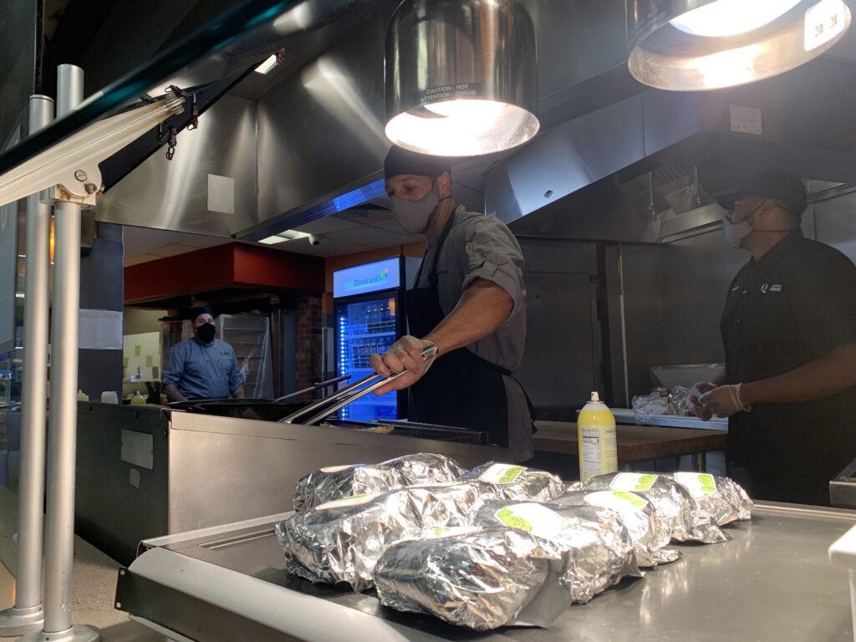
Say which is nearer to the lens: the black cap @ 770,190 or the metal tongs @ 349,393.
Closer: the metal tongs
